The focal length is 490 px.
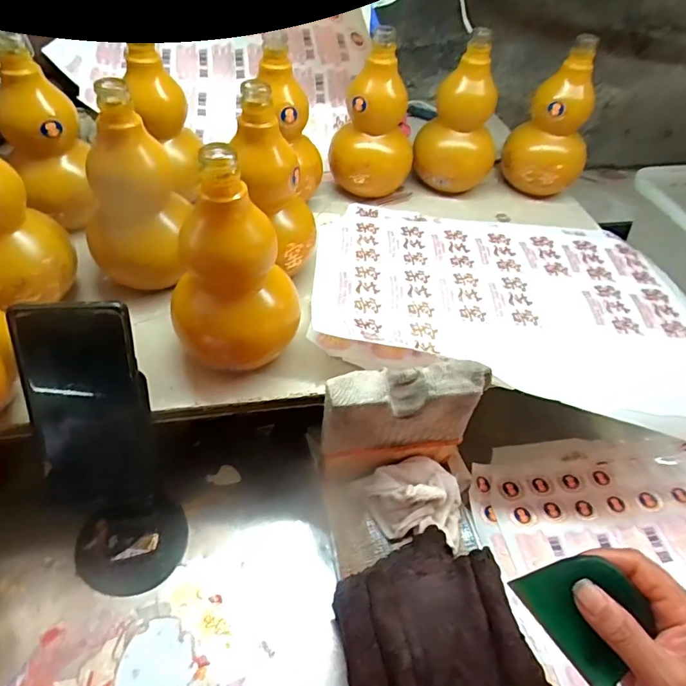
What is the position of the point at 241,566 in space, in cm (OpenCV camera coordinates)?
(-9.0, 19.8, 43.3)

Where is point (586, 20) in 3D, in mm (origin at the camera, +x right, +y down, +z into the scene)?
(386, -511, 775)

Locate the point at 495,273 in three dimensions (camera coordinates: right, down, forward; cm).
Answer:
(16.7, -7.5, 53.4)

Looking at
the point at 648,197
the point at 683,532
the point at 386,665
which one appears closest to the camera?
the point at 386,665

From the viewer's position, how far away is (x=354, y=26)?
21.26 inches

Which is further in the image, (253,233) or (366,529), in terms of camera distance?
(366,529)

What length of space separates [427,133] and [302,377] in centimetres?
37.4

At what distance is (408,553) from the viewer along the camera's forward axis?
41.3 centimetres

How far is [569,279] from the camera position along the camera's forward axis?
1.767 feet

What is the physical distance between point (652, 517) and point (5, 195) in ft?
2.13

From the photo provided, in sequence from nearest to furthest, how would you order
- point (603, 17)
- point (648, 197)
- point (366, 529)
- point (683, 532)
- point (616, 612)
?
1. point (616, 612)
2. point (366, 529)
3. point (683, 532)
4. point (648, 197)
5. point (603, 17)

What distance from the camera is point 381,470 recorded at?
0.44 metres

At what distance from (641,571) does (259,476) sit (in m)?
0.34

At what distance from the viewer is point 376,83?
0.53 metres

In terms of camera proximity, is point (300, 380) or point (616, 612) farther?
point (300, 380)

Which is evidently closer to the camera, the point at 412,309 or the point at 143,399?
the point at 143,399

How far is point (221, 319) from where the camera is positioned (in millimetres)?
374

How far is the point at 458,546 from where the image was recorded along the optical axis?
42.0 cm

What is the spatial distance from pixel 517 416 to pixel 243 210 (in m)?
0.40

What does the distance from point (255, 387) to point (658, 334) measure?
403 millimetres

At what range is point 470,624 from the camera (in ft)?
1.22

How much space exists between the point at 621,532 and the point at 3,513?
1.939 feet

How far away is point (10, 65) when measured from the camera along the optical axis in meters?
0.43
